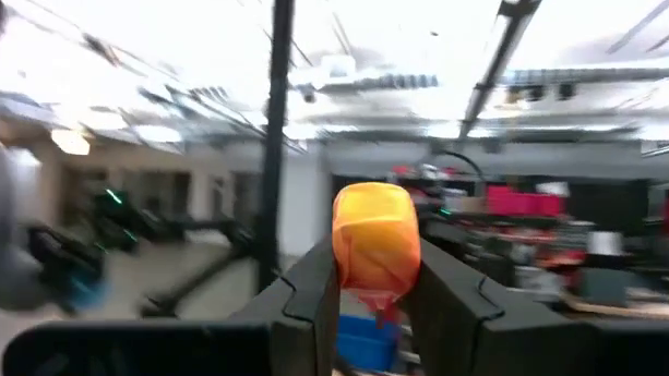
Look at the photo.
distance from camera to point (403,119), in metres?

4.761 m.

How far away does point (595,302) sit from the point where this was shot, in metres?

1.833 m.

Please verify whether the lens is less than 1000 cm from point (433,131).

Yes.

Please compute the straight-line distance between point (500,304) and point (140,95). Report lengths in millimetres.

4929 mm.

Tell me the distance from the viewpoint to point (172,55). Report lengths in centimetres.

375.4 cm.

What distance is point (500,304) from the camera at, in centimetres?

6.2 cm.

